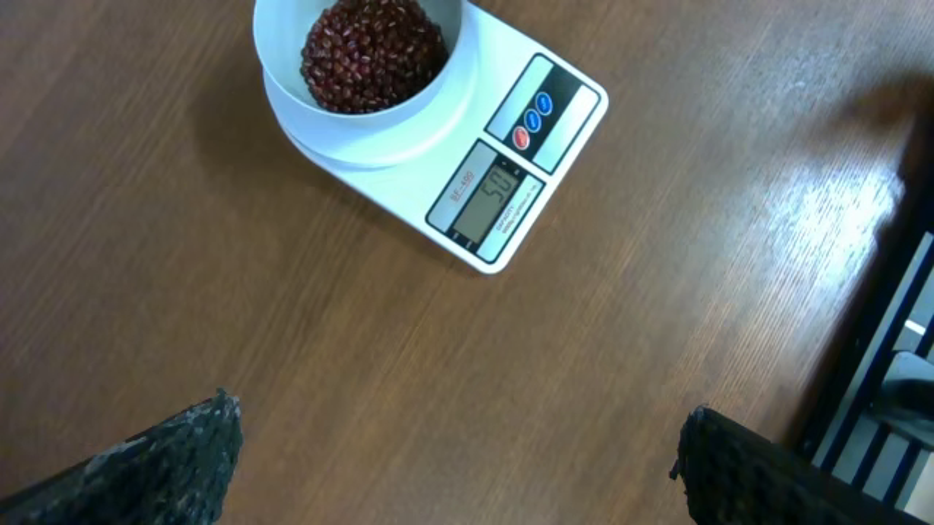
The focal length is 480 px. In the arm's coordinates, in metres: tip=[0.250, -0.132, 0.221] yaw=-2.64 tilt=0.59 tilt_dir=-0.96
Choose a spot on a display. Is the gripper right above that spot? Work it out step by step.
Display: pixel (498, 187)
Spot straight below the gripper: (488, 355)
Gap right in the image ≈ 0.006 m
Gap up in the image ≈ 0.112 m
Image right, in the arm's axes = (cos(yaw), sin(yaw)) = (cos(-2.64), sin(-2.64)) = (-0.877, -0.481)
Image up, in the arm's axes = (-sin(yaw), cos(yaw)) = (0.481, -0.877)
Move = gap right × image right + gap up × image up = 0.006 × (-0.877, -0.481) + 0.112 × (0.481, -0.877) = (0.049, -0.101) m
Goal = tip + move = (0.250, -0.132) + (0.049, -0.101) = (0.299, -0.233) m
Length of the move = √(0.049² + (-0.101)²) = 0.112 m
Lined up (within 0.02 m)? 0.112 ≥ 0.02, so no
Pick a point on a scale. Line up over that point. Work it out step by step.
Scale: pixel (461, 168)
Spot straight below the gripper: (488, 355)
Gap right in the image ≈ -0.019 m
Gap up in the image ≈ 0.124 m
Image right, in the arm's axes = (cos(yaw), sin(yaw)) = (cos(-2.64), sin(-2.64)) = (-0.877, -0.481)
Image up, in the arm's axes = (-sin(yaw), cos(yaw)) = (0.481, -0.877)
Move = gap right × image right + gap up × image up = -0.019 × (-0.877, -0.481) + 0.124 × (0.481, -0.877) = (0.076, -0.100) m
Goal = tip + move = (0.250, -0.132) + (0.076, -0.100) = (0.326, -0.232) m
Length of the move = √(0.076² + (-0.100)²) = 0.126 m
Lined up already (within 0.02 m)? 0.126 ≥ 0.02, so no
